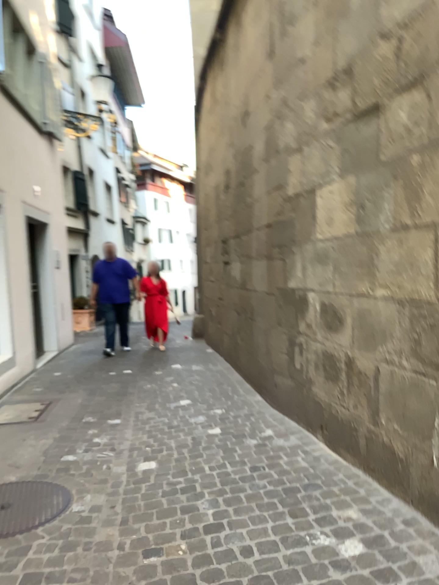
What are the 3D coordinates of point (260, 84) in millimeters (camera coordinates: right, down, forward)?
(374, -1790, 4379)

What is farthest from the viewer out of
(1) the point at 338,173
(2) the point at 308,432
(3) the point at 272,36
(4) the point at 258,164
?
(4) the point at 258,164

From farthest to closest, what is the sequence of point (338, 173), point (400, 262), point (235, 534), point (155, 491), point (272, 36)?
point (272, 36) → point (338, 173) → point (155, 491) → point (400, 262) → point (235, 534)

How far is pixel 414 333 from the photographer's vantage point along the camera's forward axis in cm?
238

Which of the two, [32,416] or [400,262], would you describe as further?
[32,416]

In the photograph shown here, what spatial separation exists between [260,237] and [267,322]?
77 centimetres

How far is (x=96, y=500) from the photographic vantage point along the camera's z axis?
2740 millimetres

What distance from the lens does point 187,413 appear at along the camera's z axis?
4273 millimetres

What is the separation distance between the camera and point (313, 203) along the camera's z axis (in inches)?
136

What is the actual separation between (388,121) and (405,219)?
54cm

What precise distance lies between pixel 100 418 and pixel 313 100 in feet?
10.0

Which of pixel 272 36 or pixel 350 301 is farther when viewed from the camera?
pixel 272 36

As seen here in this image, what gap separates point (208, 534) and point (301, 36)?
127 inches

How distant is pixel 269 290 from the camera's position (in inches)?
167

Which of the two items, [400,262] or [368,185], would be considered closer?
[400,262]

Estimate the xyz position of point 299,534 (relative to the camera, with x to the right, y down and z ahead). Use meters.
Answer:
(0.37, 1.13, 2.24)

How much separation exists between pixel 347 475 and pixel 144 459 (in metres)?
1.31

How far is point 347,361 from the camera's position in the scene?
302 centimetres

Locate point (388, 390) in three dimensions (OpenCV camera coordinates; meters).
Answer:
(0.89, 0.55, 2.58)

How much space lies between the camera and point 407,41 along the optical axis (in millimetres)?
2363

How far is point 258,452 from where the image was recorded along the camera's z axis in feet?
10.6

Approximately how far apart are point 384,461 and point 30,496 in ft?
6.52

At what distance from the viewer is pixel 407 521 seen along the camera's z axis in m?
2.30
